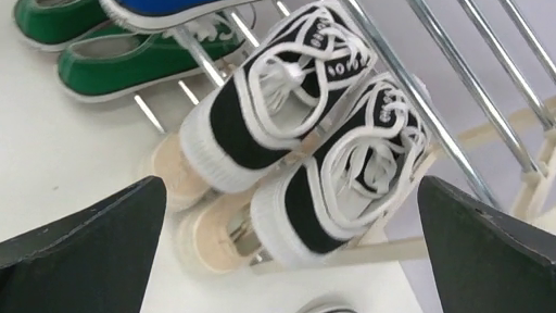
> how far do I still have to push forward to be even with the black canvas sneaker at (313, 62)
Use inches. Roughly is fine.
About 7 inches.
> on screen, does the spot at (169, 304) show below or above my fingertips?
Below.
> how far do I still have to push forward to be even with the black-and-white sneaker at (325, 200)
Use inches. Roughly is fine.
About 3 inches.
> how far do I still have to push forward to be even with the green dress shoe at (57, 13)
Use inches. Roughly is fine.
About 11 inches.
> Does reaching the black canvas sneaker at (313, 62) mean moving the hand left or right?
Right.
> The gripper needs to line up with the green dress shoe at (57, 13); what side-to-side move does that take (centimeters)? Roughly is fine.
24 centimeters to the left.
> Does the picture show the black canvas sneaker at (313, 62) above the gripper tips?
Yes.
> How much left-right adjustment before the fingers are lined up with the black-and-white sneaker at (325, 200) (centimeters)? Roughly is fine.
2 centimeters to the right.
